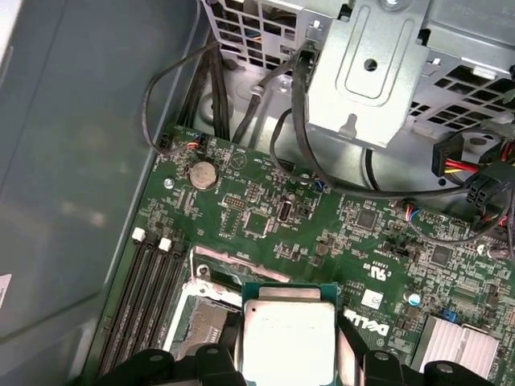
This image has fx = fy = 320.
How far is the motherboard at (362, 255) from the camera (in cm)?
23.6
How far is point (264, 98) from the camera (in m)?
0.252
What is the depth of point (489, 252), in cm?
22.8
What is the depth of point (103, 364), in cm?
24.3
